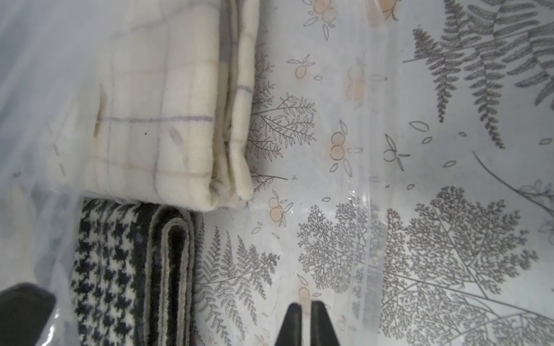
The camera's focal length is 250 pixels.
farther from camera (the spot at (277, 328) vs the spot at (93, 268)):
The spot at (93, 268)
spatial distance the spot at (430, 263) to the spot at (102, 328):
27.0 cm
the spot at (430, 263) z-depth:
12.2 cm
